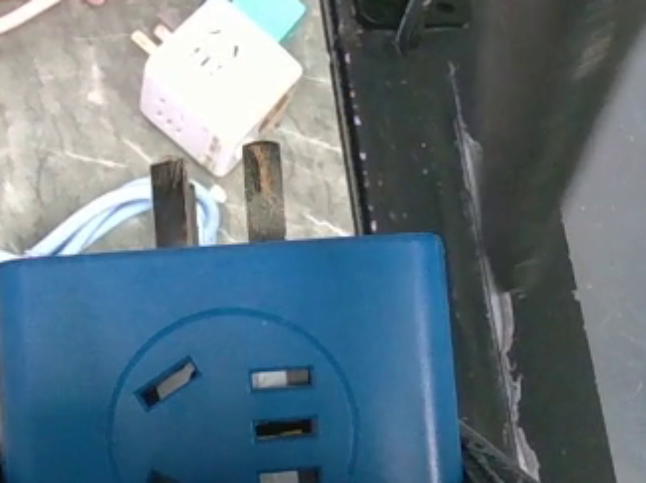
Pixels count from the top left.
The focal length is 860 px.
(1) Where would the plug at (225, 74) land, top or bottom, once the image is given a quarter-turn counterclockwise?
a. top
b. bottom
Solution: b
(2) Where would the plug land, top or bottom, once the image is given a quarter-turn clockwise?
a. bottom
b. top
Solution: b
